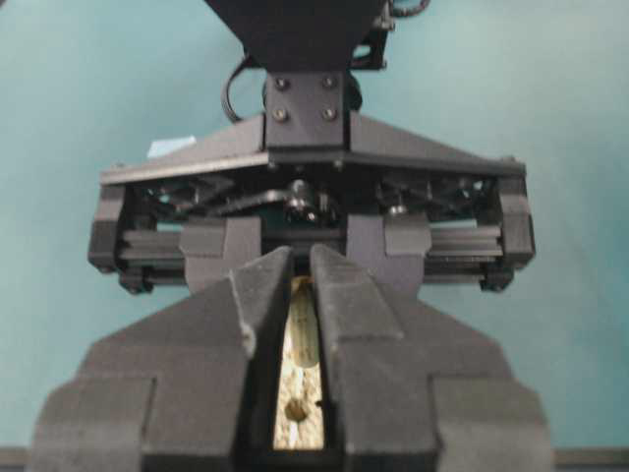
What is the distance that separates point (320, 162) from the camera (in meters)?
0.209

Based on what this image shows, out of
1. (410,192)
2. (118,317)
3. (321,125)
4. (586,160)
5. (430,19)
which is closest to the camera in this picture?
(321,125)

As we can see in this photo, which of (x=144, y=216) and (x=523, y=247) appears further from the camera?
(x=144, y=216)

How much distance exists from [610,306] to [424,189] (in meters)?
0.107

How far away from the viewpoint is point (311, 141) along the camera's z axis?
0.204 m

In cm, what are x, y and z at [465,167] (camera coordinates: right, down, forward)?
(5.1, -2.5, 21.2)

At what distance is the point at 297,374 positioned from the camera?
0.618 feet

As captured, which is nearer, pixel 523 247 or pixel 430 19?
pixel 523 247

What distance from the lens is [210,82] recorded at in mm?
451

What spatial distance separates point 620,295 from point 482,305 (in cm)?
6.0

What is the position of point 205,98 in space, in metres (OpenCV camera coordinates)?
(-0.071, -0.099, 0.434)

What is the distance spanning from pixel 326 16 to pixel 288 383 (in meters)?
0.105

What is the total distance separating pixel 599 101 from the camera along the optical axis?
1.309 ft

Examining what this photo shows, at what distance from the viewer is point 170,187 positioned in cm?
22.6

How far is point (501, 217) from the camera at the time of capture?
0.699ft

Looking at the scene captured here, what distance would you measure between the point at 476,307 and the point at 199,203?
126 millimetres

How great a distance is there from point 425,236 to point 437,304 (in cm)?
8.0

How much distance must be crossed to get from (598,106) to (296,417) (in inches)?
12.21

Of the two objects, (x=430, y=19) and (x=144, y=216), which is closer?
(x=144, y=216)

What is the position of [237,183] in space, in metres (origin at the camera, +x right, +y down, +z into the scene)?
(-0.026, -0.021, 0.223)

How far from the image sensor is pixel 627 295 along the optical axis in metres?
0.273

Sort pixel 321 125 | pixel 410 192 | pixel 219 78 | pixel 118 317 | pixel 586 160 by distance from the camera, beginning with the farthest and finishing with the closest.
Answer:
pixel 219 78
pixel 586 160
pixel 118 317
pixel 410 192
pixel 321 125

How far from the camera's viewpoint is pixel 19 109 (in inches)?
17.30
